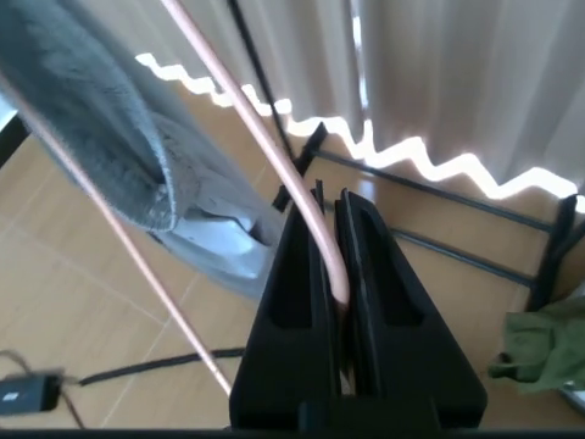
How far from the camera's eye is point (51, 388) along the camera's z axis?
1146mm

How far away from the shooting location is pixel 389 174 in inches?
44.92

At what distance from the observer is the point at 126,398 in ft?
3.62

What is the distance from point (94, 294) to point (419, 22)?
117.4cm

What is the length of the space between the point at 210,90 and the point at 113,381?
0.97m

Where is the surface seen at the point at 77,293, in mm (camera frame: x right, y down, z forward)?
(-681, 234, 1281)

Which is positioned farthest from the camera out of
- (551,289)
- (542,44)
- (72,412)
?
(72,412)

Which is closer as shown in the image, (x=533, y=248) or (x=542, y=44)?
(x=542, y=44)

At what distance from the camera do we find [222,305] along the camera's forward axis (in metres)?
1.14

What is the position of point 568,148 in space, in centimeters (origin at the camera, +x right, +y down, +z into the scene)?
(64.8, -16.7, 91.1)

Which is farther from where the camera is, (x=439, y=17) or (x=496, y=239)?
(x=496, y=239)

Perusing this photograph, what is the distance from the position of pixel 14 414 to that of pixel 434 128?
54.74 inches

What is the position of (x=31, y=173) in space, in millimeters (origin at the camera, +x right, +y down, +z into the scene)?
(-997, -175, 1544)

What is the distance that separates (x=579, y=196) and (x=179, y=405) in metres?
1.16

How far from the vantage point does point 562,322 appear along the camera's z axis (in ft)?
1.64

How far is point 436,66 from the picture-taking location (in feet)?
2.77

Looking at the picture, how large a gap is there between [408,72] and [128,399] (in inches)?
43.61

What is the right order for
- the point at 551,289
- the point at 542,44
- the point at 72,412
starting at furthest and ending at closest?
the point at 72,412 → the point at 551,289 → the point at 542,44

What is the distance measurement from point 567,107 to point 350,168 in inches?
21.95

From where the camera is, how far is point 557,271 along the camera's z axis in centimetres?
90.6

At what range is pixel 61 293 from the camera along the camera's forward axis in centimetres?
129.6

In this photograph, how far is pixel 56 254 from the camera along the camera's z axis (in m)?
1.36
